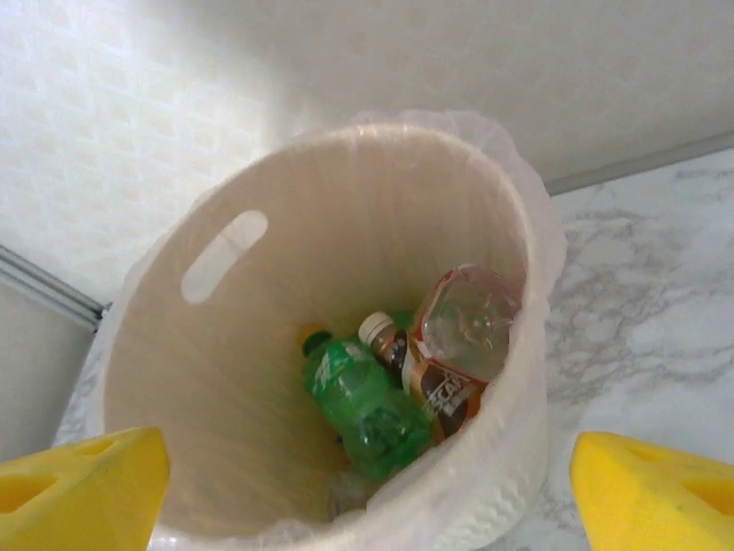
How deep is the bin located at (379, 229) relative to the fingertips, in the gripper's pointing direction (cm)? 29.3cm in the pointing direction.
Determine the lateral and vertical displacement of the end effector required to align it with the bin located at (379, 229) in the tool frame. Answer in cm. You'd move 0.6cm right and 4.8cm down.
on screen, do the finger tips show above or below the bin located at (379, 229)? The finger tips appear below the bin located at (379, 229) in the photo.
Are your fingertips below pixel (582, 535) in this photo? No.
